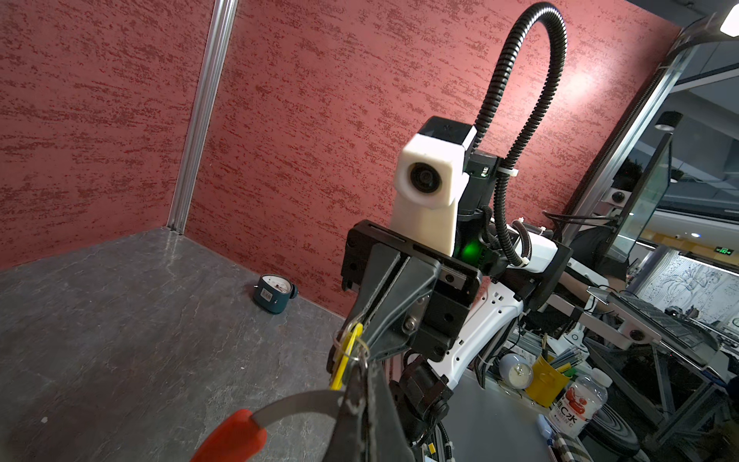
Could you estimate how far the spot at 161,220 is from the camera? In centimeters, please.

76.8 cm from the camera.

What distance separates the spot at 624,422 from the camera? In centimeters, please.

Somewhere near 125.3 cm.

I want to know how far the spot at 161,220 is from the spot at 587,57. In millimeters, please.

About 1193 mm, straight-line.

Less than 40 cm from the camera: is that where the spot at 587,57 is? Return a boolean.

False

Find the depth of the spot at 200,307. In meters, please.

Around 0.561 m.

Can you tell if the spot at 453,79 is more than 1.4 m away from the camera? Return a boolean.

False

